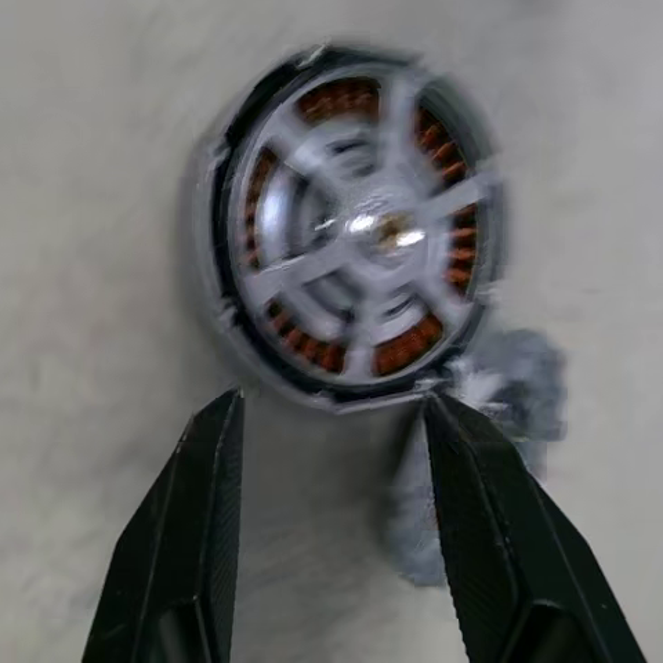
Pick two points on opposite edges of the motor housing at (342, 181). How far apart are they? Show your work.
Physical span ≈ 9.5 cm
Endpoints: (342, 44), (342, 412)
Span in pixels = 412 - 44 = 368 px
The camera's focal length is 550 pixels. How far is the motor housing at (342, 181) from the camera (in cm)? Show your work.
Depth = focal length * physical span / span in pixels = 550 * 9.5 / 368 = 14.2 cm
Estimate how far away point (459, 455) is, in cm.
8.3
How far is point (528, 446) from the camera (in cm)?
16.3
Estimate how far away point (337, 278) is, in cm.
14.1
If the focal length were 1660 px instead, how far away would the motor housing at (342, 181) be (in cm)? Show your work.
Depth = focal length * physical span / span in pixels = 1660 * 9.5 / 368 = 42.9 cm
